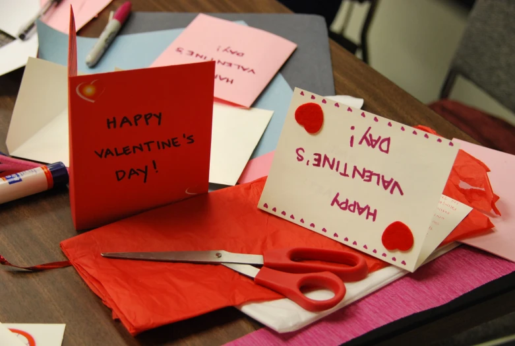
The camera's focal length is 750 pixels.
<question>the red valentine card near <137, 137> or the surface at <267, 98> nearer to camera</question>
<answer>red valentine card near <137, 137></answer>
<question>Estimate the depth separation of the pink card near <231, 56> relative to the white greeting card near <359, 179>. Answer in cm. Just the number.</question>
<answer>18.4</answer>
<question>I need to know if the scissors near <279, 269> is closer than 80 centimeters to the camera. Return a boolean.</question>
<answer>true</answer>
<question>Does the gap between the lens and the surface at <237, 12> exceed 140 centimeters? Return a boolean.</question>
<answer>false</answer>
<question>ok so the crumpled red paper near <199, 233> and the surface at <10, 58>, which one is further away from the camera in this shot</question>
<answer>surface at <10, 58></answer>
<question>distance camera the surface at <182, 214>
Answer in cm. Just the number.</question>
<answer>59.4</answer>
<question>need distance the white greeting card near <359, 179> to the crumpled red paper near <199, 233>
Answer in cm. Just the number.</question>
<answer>13.1</answer>
